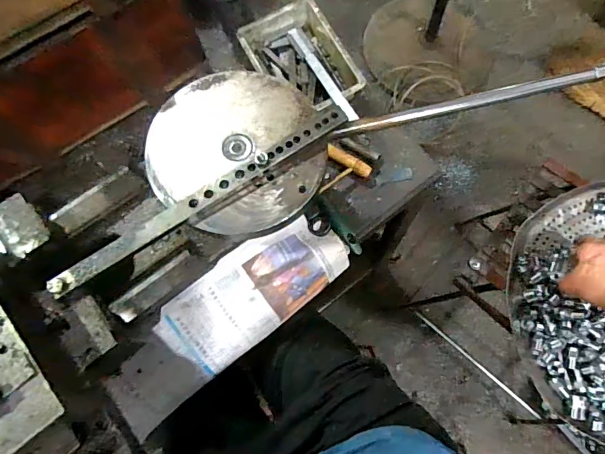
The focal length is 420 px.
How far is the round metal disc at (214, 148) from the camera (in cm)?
45.1
